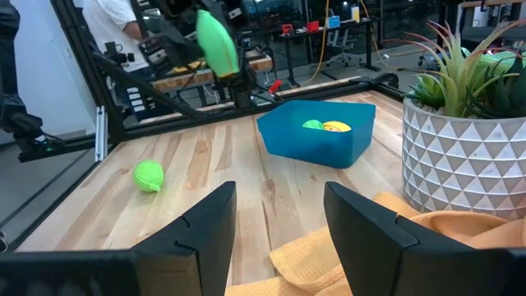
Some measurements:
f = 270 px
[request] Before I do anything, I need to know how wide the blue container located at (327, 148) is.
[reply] 7.6 inches
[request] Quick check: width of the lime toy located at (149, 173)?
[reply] 1.9 inches
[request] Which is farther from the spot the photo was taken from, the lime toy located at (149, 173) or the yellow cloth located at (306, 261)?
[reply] the lime toy
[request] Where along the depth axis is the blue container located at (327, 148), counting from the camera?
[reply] 16.3 inches
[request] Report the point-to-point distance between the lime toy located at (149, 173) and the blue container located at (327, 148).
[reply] 11.9 inches
